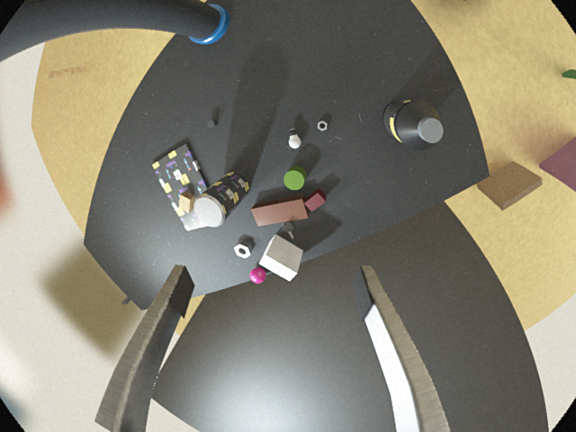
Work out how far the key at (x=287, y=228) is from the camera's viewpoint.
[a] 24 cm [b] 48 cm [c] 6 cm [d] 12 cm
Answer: [b] 48 cm
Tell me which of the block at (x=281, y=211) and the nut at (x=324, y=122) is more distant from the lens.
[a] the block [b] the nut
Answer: [a] the block
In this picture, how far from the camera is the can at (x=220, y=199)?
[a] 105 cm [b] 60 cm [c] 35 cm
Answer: [c] 35 cm
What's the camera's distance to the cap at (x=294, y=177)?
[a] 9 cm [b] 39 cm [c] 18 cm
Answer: [b] 39 cm
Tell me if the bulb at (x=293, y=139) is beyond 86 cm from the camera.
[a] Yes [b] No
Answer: [b] No
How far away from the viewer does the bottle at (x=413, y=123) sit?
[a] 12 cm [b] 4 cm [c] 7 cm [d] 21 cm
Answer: [d] 21 cm
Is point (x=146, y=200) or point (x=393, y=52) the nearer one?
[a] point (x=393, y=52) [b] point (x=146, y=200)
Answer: [a] point (x=393, y=52)
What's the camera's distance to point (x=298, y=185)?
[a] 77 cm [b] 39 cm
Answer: [b] 39 cm
